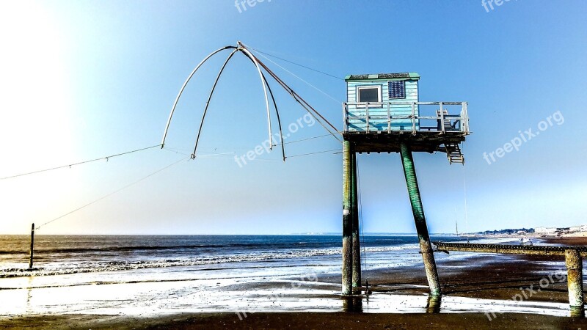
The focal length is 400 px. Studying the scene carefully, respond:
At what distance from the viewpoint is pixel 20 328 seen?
1253 centimetres

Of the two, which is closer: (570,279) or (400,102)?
(570,279)

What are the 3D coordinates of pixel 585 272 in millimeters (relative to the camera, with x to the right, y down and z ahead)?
(19457, 7171, 26625)

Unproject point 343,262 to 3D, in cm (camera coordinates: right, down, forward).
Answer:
(215, 420, 1709)

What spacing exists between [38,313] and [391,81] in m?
17.4

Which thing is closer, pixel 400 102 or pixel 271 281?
pixel 400 102

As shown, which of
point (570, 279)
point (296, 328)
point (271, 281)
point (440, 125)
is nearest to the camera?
point (296, 328)

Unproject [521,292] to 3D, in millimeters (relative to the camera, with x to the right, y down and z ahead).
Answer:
(10783, 6060, 18891)

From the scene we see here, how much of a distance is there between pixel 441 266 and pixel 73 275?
103 feet

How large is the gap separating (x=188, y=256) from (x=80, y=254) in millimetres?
18860

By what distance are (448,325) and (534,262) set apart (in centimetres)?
3394

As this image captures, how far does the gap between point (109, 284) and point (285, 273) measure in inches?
498

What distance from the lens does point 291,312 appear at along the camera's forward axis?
47.5 ft

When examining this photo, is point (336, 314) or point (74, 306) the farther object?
point (74, 306)

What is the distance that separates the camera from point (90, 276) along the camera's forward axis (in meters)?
30.7

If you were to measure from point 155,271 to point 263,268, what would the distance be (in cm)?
946

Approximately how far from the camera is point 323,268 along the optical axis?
3519cm

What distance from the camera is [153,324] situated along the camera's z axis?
1295 centimetres

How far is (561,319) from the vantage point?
12.7 meters

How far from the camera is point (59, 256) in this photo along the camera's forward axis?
5781 cm

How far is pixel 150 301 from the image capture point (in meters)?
18.0

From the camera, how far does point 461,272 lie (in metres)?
30.4

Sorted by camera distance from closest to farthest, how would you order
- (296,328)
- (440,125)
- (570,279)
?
(296,328), (570,279), (440,125)
